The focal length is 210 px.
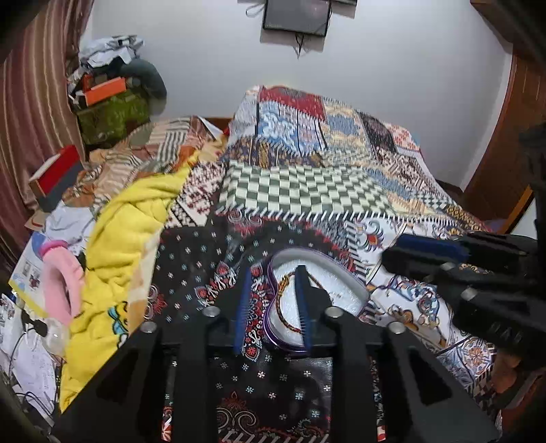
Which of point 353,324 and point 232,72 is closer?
point 353,324

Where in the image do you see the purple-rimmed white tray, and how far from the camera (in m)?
[345,278], 0.194 m

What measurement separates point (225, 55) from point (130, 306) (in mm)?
1504

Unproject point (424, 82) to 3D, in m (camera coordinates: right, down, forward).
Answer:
(1.167, -1.061, 1.036)

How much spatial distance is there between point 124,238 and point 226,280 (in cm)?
20.0

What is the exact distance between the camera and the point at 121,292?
23.6cm

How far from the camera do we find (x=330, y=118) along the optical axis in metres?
0.667

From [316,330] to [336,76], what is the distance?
5.098 ft

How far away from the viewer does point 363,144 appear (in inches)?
24.26

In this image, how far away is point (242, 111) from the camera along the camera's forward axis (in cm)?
58.8

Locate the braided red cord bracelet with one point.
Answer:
(285, 306)

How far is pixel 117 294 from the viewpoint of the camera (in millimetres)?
232

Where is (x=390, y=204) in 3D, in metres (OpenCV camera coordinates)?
(0.187, -0.025, 0.299)

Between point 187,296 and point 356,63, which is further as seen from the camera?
point 356,63

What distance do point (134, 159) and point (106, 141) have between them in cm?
78.7

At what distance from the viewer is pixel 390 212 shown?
28.4cm

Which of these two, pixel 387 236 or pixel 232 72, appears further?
pixel 232 72

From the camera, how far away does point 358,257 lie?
0.243 meters

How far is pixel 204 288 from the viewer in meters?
0.208
